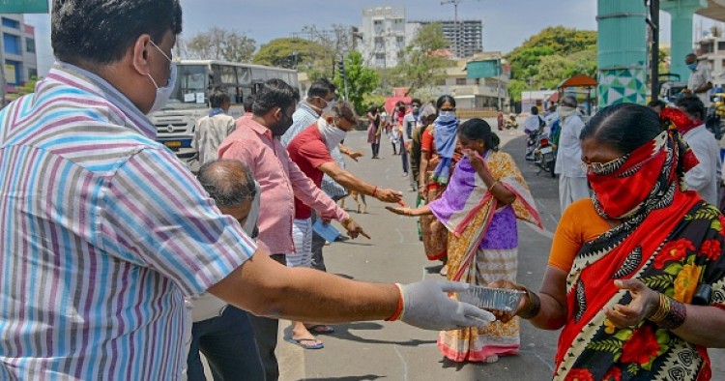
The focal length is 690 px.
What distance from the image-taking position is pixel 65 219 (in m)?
1.40

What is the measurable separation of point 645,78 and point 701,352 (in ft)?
28.1

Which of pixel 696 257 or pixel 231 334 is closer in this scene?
pixel 696 257

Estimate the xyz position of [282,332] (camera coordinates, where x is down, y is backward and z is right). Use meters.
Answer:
(1.15, -5.57, -0.65)

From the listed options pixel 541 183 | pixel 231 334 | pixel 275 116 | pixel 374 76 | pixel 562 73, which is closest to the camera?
pixel 231 334

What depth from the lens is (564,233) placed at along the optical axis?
8.02 ft

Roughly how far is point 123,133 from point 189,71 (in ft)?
64.3

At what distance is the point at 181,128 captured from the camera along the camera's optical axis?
60.8ft

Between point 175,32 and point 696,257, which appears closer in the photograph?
point 175,32

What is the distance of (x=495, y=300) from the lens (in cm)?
234

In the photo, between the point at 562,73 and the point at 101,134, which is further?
the point at 562,73

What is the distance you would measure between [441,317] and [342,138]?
156 inches

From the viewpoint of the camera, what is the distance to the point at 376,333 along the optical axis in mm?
5496

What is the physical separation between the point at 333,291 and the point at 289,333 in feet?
13.2

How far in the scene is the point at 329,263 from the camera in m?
7.80

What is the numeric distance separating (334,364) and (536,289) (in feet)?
8.10

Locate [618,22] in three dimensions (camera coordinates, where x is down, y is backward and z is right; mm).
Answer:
(-2393, -9805, 3648)

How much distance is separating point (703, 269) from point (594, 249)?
33cm

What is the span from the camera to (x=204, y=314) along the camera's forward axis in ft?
9.96

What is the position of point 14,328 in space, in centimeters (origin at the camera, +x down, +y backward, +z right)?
(29, -146, -74)

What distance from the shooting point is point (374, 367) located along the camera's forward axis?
479 cm

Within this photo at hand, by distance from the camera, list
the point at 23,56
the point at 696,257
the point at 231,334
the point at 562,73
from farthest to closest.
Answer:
1. the point at 562,73
2. the point at 23,56
3. the point at 231,334
4. the point at 696,257

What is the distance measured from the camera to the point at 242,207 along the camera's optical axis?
3.12 m
